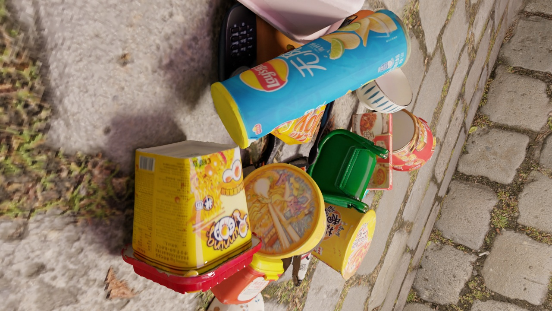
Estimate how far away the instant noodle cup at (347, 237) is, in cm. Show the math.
Opposite edges: (367, 210), (348, 279)
Physical size ≈ 13.6 cm
Size in the image = √((367 - 348)² + (279 - 210)²) = 72 px
Focal length ≈ 400 px
Depth = focal length · physical size / size in the image = 400 · 13.6 / 72 = 75.6 cm
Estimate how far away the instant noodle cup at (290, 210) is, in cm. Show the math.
Opposite edges: (285, 163), (285, 258)
Physical size ≈ 12.9 cm
Size in the image = 258 - 163 = 95 px
Depth = focal length · physical size / size in the image = 400 · 12.9 / 95 = 54.3 cm
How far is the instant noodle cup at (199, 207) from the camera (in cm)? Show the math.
Opposite edges: (190, 140), (190, 292)
Physical size ≈ 15.3 cm
Size in the image = 292 - 140 = 152 px
Depth = focal length · physical size / size in the image = 400 · 15.3 / 152 = 40.3 cm
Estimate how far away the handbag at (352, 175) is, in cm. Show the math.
Opposite edges: (357, 134), (332, 204)
Physical size ≈ 13.1 cm
Size in the image = √((357 - 332)² + (204 - 134)²) = 74 px
Depth = focal length · physical size / size in the image = 400 · 13.1 / 74 = 70.8 cm
